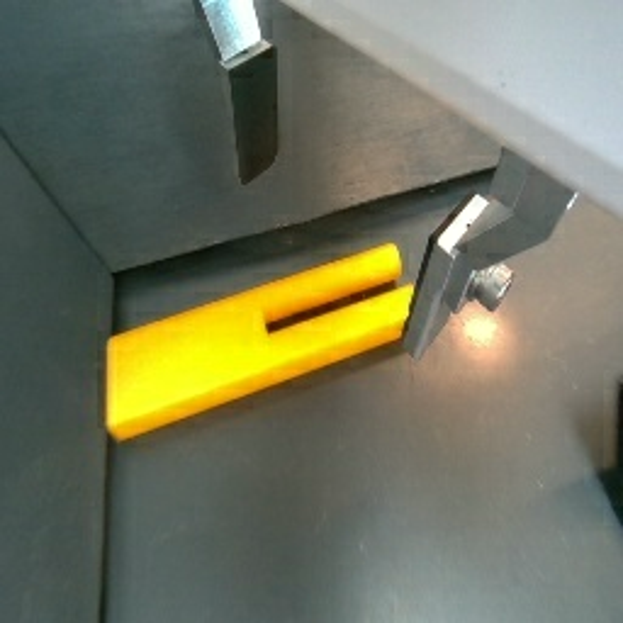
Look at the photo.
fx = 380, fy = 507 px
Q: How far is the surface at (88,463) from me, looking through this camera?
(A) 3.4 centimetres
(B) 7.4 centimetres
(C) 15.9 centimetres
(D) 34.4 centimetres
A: (C)
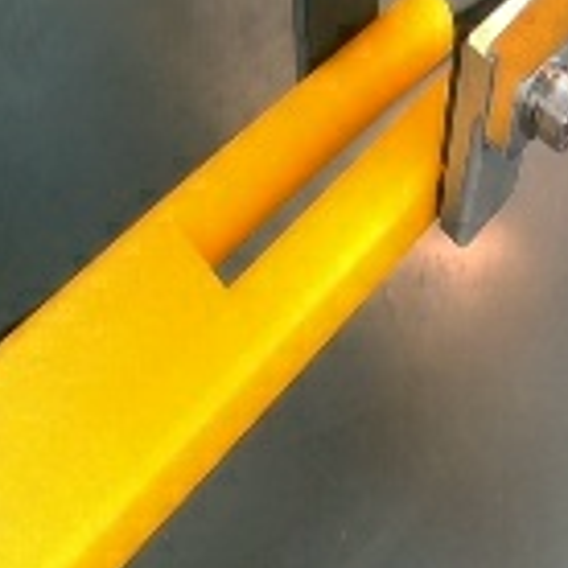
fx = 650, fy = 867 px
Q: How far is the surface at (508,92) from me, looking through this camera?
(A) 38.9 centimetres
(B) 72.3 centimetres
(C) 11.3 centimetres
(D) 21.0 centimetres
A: (C)
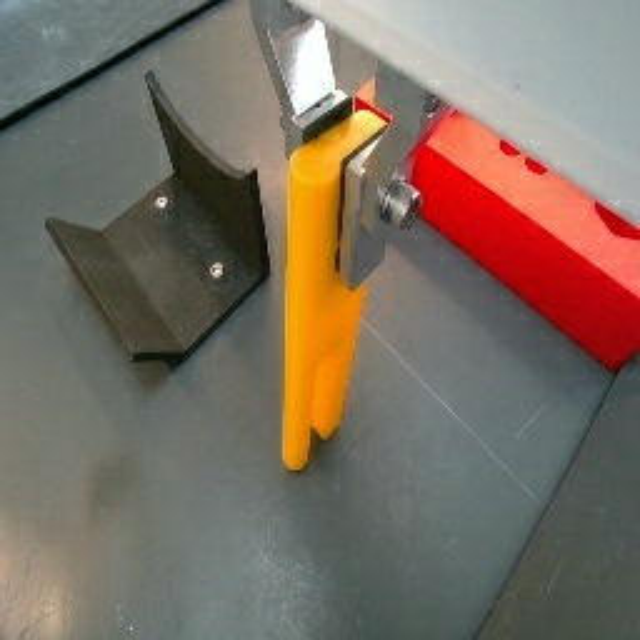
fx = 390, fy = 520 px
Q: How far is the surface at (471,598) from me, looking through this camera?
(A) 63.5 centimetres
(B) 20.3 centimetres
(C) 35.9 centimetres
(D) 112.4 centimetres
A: (B)
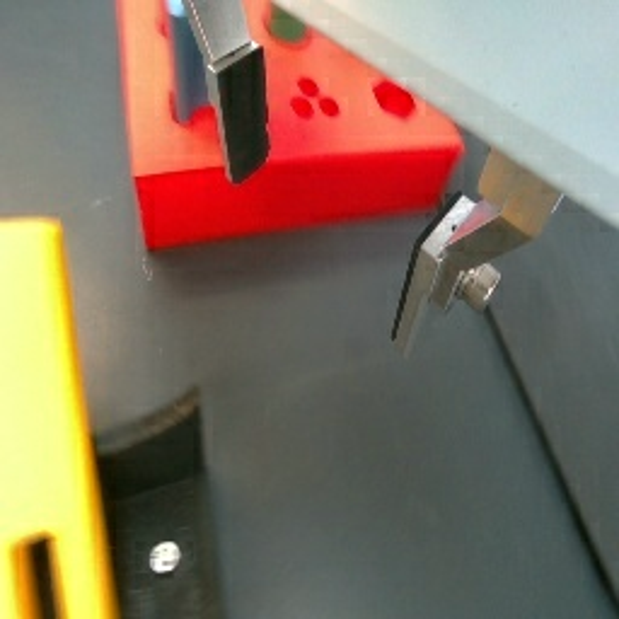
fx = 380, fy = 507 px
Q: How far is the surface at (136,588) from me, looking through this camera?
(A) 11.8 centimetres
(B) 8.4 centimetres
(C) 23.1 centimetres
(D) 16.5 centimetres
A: (D)
